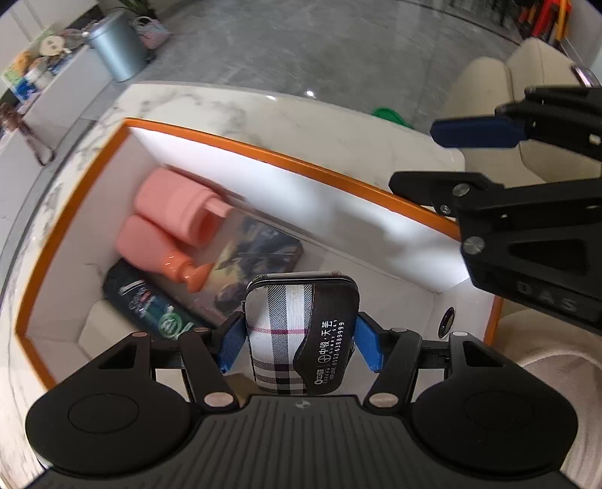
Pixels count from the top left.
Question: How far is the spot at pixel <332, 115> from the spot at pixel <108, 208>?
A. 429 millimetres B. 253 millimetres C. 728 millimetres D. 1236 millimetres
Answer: B

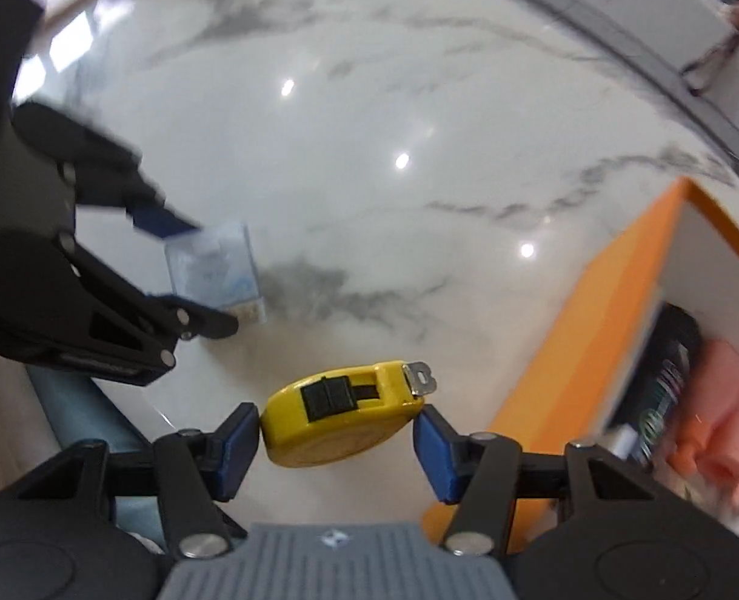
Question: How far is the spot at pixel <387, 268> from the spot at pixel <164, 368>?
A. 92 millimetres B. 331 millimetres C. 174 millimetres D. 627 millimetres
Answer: C

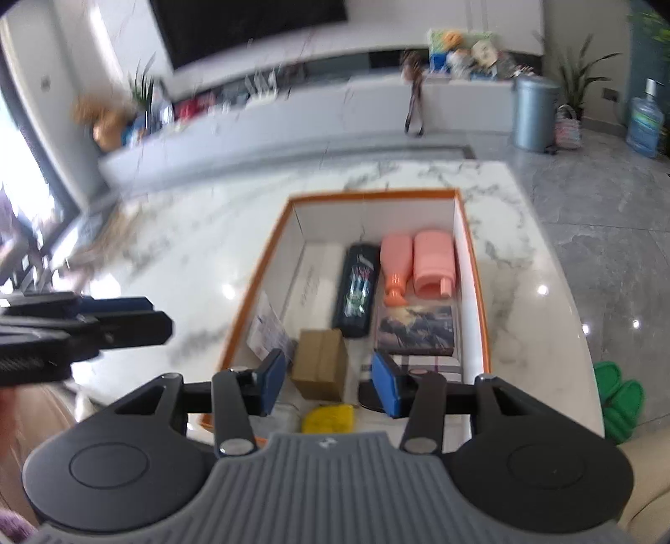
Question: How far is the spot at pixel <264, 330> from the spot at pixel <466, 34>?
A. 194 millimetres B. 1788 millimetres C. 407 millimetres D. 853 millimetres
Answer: B

